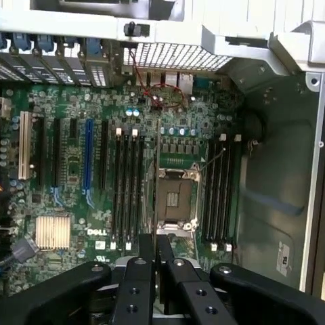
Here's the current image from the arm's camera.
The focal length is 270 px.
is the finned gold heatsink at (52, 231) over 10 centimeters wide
Nope

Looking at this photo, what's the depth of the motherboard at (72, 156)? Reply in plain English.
From where the picture was taken, the motherboard at (72, 156) is about 35.4 centimeters away.

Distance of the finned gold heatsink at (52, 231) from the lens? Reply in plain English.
The finned gold heatsink at (52, 231) appears at a camera distance of 35.8 centimeters.

